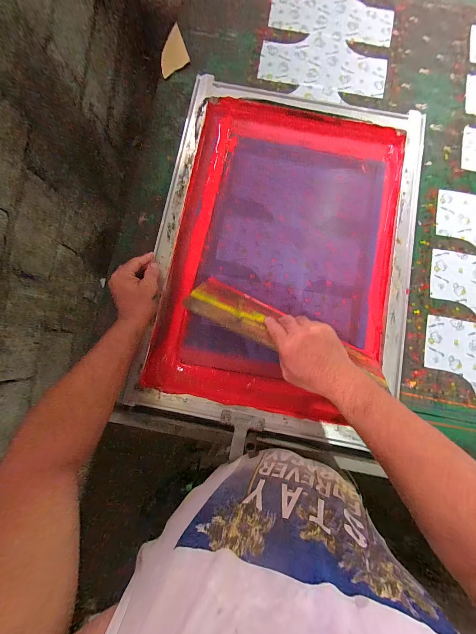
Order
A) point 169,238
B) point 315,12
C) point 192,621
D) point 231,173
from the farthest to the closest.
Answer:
point 315,12
point 231,173
point 169,238
point 192,621

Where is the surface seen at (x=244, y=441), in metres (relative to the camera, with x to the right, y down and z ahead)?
(0.012, 0.232, 0.435)

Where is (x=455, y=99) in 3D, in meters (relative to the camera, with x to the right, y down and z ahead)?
(0.546, -0.547, 0.588)

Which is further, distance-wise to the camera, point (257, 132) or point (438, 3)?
point (438, 3)

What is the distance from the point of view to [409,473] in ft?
0.854

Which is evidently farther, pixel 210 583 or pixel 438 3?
pixel 438 3

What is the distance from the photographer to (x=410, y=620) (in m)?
0.167

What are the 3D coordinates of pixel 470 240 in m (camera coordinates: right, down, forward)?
(0.531, -0.174, 0.534)

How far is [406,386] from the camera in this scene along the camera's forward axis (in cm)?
48.3

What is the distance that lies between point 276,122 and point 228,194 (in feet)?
0.732

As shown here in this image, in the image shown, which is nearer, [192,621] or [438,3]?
[192,621]

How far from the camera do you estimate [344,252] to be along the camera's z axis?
526 mm

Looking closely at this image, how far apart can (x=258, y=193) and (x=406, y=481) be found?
0.570 meters

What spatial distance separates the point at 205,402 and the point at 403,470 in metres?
0.315

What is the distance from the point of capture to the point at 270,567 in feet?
0.690

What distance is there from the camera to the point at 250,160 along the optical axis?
0.560 m

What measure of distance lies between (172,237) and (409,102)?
2.221ft

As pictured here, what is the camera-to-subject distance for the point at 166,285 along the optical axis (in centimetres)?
47.8

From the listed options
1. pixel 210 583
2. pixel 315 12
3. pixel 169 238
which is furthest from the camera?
pixel 315 12

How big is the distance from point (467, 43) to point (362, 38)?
279 mm

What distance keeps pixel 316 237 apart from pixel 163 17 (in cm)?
67.6

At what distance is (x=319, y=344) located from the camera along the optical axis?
1.129 ft

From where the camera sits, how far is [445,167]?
1.848 ft
